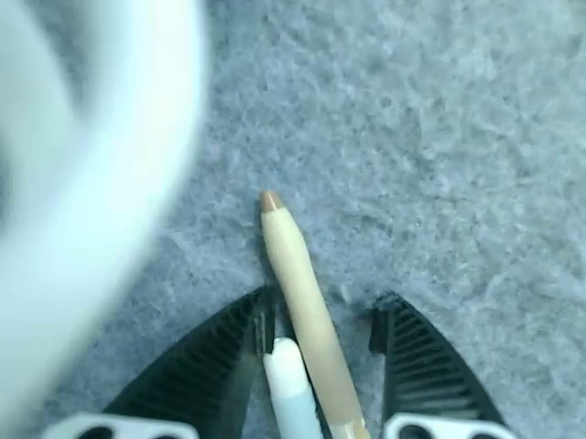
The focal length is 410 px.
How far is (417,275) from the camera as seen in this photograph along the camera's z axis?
121 mm

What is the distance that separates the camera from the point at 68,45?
0.381 feet

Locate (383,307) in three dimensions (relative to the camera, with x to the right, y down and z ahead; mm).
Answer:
(23, 25, 117)

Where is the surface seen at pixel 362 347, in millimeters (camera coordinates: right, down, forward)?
(18, 39, 124)

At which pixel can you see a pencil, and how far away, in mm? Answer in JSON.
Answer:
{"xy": [298, 265], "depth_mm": 115}

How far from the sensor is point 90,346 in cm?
12.6

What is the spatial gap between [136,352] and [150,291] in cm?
2.0

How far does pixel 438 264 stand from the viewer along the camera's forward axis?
12.1 centimetres

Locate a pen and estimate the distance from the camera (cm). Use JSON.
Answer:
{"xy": [291, 389], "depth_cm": 11.8}

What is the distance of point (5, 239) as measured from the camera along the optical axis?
12.3 cm

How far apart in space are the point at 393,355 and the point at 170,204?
0.242 ft

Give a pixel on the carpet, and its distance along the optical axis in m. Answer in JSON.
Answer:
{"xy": [439, 137], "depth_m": 0.117}

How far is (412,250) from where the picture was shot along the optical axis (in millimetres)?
120

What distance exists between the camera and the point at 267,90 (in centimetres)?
11.6

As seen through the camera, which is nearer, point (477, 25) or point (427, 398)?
point (427, 398)

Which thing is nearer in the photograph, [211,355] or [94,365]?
[211,355]

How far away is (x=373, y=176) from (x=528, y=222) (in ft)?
0.153

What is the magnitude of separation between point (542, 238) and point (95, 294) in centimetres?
13.2

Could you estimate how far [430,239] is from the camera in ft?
0.394

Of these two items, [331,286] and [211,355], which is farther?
[331,286]
